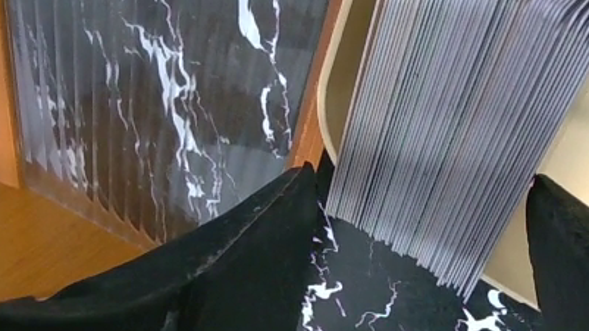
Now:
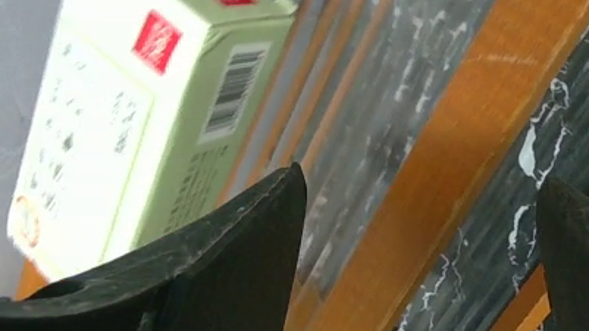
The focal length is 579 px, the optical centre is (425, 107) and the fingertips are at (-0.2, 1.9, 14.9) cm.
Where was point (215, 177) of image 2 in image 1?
out of view
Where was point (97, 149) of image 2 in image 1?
out of view
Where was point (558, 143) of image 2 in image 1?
[275, 0]
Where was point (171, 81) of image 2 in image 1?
out of view
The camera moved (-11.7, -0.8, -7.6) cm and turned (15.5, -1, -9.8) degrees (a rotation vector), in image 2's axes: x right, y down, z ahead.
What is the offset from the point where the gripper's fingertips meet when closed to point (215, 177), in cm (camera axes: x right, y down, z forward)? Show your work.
In image 1: out of view, so can't triangulate
Depth by eye ~ 17.4 cm
Right of the camera = (x - centre x) * depth / focal length = (215 - 425) * 17.4 / 579 = -6.3 cm
Down from the camera = (y - centre y) * depth / focal length = (177 - 107) * 17.4 / 579 = 2.1 cm
Offset = (right, down, depth) - fingertips = (-6.3, 2.1, 17.4) - (-0.2, 1.9, 14.9) = (-6.1, 0.2, 2.5) cm
Between the fingers? no
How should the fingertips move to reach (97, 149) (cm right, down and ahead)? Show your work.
In image 1: out of view, so can't triangulate
Depth by eye ~ 15.9 cm
Right of the camera = (x - centre x) * depth / focal length = (97 - 425) * 15.9 / 579 = -9.0 cm
Down from the camera = (y - centre y) * depth / focal length = (149 - 107) * 15.9 / 579 = 1.2 cm
Offset = (right, down, depth) - fingertips = (-9.0, 1.2, 15.9) - (-0.2, 1.9, 14.9) = (-8.8, -0.7, 1.0) cm
Between the fingers? no
